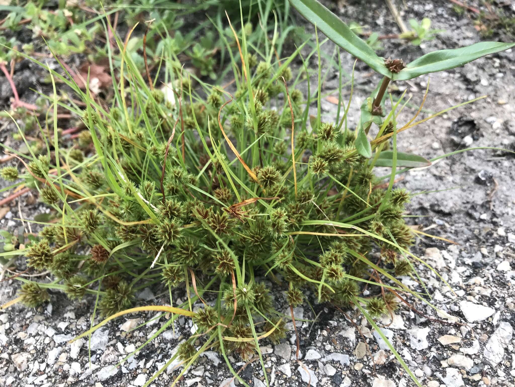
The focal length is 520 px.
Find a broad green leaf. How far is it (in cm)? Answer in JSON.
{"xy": [367, 122], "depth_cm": 18.3}
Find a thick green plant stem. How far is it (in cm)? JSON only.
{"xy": [379, 98], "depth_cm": 19.0}
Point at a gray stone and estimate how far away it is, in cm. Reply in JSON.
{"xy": [475, 311], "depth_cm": 19.8}
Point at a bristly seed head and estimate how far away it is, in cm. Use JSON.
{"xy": [33, 294], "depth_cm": 20.3}
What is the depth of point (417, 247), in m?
0.221
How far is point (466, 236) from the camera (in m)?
0.223
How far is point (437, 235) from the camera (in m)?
0.224
